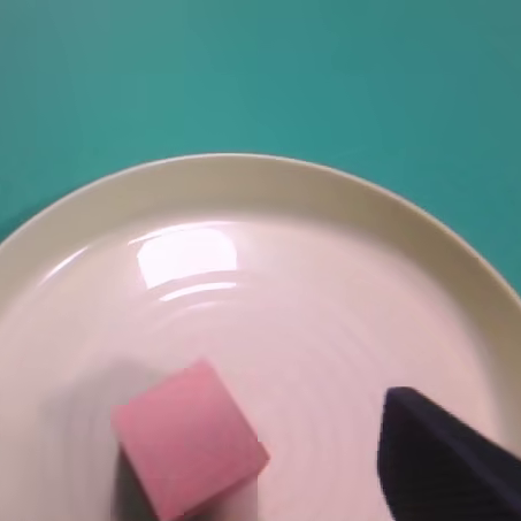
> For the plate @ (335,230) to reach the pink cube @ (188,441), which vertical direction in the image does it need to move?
Down
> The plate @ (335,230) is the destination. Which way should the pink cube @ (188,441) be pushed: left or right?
Right
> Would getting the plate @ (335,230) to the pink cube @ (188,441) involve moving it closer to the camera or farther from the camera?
Closer
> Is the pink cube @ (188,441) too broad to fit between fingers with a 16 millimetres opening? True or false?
True
